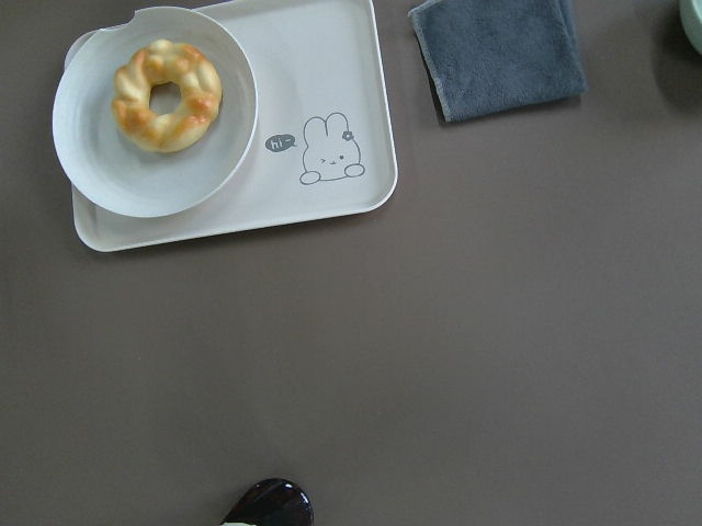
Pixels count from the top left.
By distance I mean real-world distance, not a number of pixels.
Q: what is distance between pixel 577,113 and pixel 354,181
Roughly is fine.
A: 0.20 m
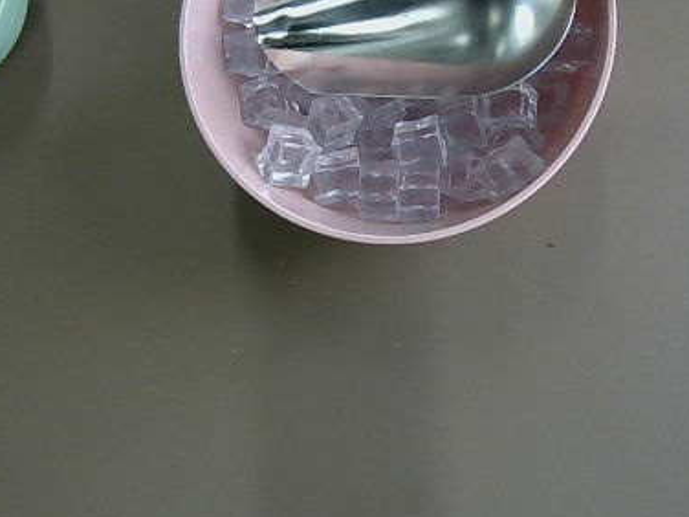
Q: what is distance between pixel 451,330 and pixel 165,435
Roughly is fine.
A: 0.17 m
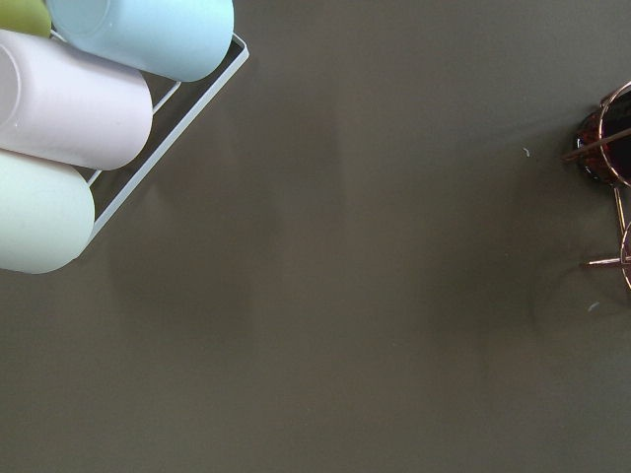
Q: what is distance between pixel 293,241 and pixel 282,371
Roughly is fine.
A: 0.11 m
